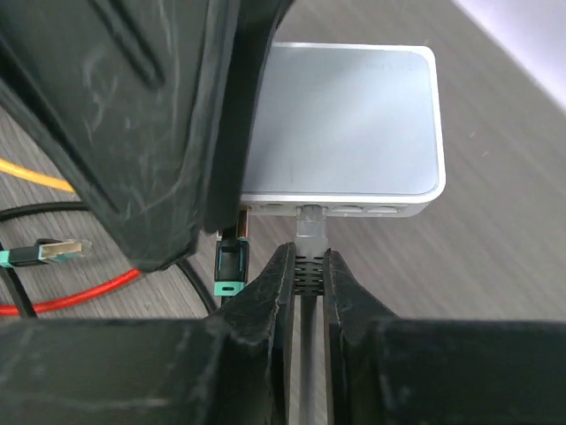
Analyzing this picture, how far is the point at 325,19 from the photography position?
14.50 inches

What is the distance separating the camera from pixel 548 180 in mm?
310

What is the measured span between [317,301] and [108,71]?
96 mm

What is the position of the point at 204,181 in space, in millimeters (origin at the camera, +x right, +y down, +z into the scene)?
(-15, -6, 78)

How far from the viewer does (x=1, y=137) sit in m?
0.289

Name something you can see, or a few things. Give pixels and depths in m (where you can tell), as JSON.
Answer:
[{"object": "teal band", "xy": [229, 289]}, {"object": "grey switch", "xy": [348, 124], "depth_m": 0.146}, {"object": "grey plug", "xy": [312, 232], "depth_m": 0.143}]

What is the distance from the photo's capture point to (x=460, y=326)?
33 millimetres

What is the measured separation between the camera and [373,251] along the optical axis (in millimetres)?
273

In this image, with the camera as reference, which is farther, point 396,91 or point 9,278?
point 9,278

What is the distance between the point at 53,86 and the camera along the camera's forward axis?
0.240 feet

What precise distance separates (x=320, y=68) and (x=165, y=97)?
93mm

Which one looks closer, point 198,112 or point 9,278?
point 198,112

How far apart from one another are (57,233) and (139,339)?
26.5cm

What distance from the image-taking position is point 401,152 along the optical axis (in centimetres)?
14.3

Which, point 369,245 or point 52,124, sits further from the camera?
point 369,245

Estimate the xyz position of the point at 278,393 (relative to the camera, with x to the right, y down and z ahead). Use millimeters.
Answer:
(-1, 37, 79)

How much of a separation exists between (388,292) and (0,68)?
24.2cm

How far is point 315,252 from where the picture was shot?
141 mm
